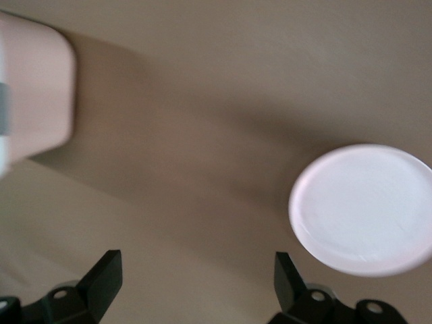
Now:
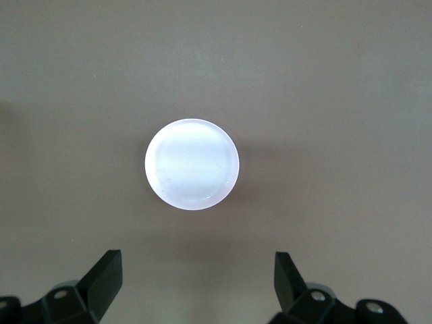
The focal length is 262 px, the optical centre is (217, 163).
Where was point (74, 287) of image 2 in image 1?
on the gripper
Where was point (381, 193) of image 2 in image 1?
out of view
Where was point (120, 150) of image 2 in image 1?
[265, 156]
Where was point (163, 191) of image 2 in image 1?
[299, 225]
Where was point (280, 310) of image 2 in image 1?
on the gripper
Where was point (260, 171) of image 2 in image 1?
out of view
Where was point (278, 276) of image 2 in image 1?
on the gripper
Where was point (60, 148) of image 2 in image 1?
[191, 129]
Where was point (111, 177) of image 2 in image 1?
[240, 185]
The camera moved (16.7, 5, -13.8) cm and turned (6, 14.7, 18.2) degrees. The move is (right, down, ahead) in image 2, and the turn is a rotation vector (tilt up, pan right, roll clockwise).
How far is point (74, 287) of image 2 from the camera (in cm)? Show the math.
In image 1: it moves with the camera, so can't triangulate
Depth ≈ 11.3 cm
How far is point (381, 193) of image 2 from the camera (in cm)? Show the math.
In image 1: out of view, so can't triangulate
Depth ≈ 55.8 cm
